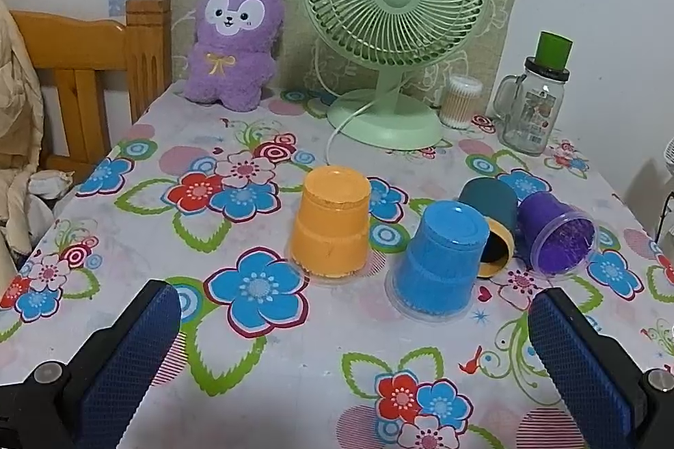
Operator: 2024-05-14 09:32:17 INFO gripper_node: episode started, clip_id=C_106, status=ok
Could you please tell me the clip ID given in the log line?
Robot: C_106
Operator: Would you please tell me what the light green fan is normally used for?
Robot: Blowing air to cool people
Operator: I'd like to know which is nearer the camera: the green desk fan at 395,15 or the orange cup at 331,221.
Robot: orange cup
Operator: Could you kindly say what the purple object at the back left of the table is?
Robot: A plush toy
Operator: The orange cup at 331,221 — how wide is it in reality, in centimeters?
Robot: 6.0
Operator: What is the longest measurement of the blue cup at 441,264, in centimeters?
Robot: 9.8
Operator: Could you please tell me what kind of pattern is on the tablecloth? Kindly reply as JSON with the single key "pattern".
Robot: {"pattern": "floral"}
